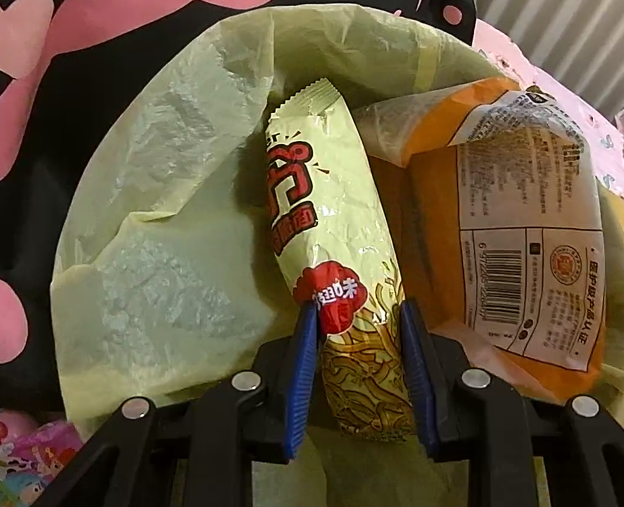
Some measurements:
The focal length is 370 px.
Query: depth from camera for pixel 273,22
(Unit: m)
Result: Somewhere near 0.115m.
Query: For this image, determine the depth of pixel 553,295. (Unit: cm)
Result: Pixel 553,295 sits about 11.5cm away.
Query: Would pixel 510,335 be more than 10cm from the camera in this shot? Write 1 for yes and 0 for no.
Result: 1
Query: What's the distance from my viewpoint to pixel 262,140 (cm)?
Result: I'd say 14.9cm.
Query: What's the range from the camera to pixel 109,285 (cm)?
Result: It's 9.1cm away.
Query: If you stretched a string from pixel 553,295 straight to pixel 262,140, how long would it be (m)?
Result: Just about 0.132m.
